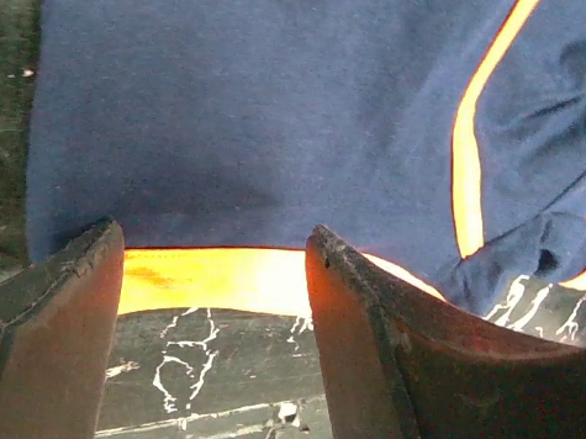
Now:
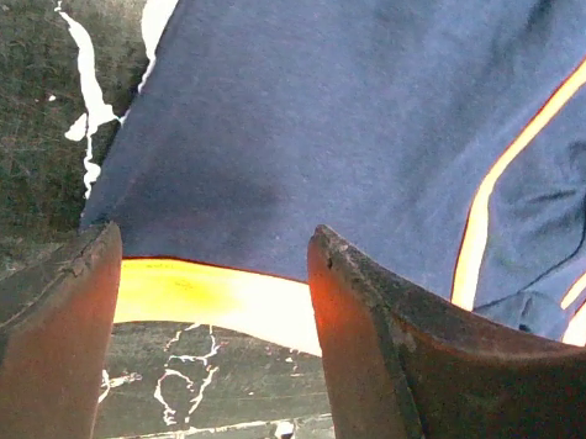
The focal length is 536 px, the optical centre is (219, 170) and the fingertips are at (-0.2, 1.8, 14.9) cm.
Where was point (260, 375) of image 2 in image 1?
[262, 357]
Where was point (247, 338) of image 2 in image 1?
[246, 319]
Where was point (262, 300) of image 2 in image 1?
[260, 276]
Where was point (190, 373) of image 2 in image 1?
[189, 358]
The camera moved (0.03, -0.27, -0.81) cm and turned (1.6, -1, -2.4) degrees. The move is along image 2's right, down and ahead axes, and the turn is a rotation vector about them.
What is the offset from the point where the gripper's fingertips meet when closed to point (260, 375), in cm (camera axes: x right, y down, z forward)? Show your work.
In image 1: (262, 357)
Lens distortion: small
Without the rotation = (262, 357) rotated by (-1.6, 1, 2.4) degrees = (264, 376)
Disparity in x = 264 − 260 = 4 px, too small to triangulate
Estimated depth ≈ 21.7 cm
Right of the camera = (x − centre x) × depth / focal length = (260 − 219) × 21.7 / 536 = 1.7 cm
Down from the camera = (y − centre y) × depth / focal length = (375 − 170) × 21.7 / 536 = 8.3 cm
Offset = (right, down, depth) − fingertips = (1.7, 8.3, 21.7) − (-0.2, 1.8, 14.9) = (1.9, 6.5, 6.8) cm
Is that point where the fingertips would close? no
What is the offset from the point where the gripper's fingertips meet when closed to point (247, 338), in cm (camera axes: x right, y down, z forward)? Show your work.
In image 1: (246, 319)
Lens distortion: small
Without the rotation = (246, 319) rotated by (-1.6, 1, 2.4) degrees = (249, 337)
Disparity in x = 249 − 247 = 2 px, too small to triangulate
Estimated depth ≈ 20.1 cm
Right of the camera = (x − centre x) × depth / focal length = (247 − 219) × 20.1 / 536 = 1.1 cm
Down from the camera = (y − centre y) × depth / focal length = (338 − 170) × 20.1 / 536 = 6.3 cm
Offset = (right, down, depth) − fingertips = (1.1, 6.3, 20.1) − (-0.2, 1.8, 14.9) = (1.3, 4.5, 5.2) cm
Is that point where the fingertips would close? no
